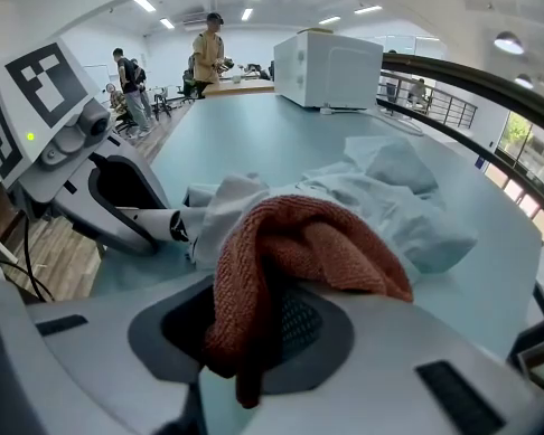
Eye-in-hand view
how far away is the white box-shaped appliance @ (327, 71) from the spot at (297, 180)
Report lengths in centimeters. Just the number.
45.9
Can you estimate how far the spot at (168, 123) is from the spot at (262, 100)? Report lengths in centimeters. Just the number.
344.8
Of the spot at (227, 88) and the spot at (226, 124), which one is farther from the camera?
spot at (227, 88)
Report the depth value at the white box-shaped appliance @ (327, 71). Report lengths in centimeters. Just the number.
41.2
